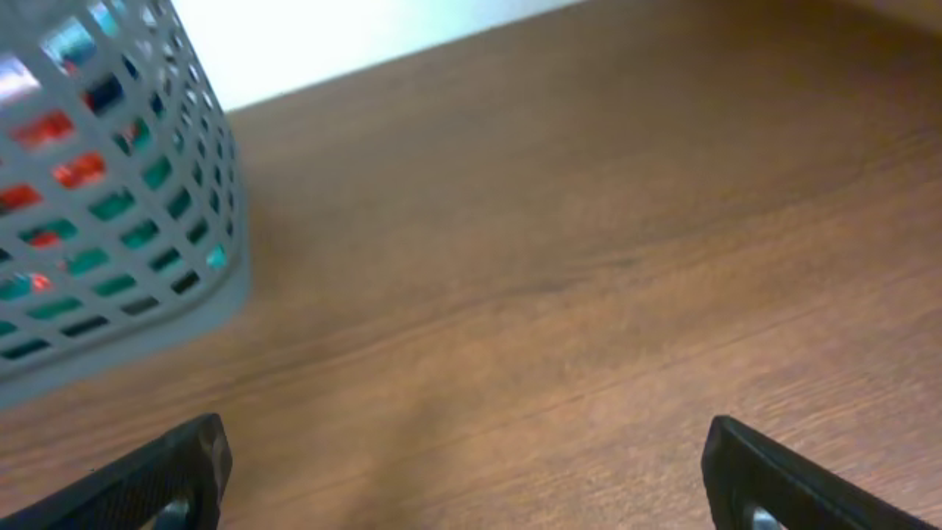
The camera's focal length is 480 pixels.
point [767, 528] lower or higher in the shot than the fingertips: lower
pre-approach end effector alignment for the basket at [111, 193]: 0.189 m to the left, then 0.001 m up
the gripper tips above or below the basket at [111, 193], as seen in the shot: below
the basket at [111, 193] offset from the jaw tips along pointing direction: 0.169 m
